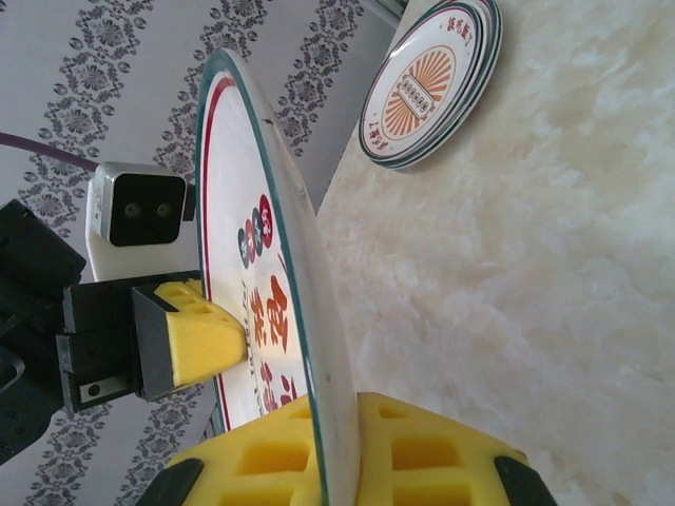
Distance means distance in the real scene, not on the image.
| the spot at pixel (x=426, y=364)–the spot at pixel (x=40, y=232) distance | 304 millimeters |
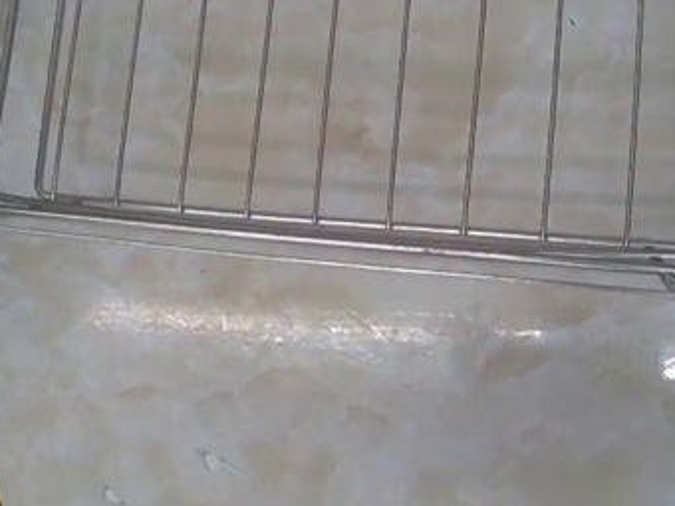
| the spot at pixel (x=449, y=131)–the spot at pixel (x=594, y=84) distance | 62 millimeters |
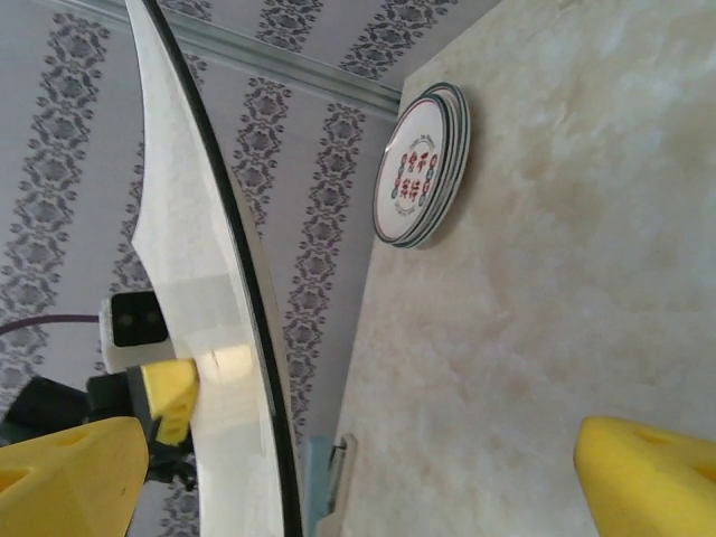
| the spot at pixel (x=431, y=373)–the spot at pixel (x=63, y=139) distance | 594 millimeters |
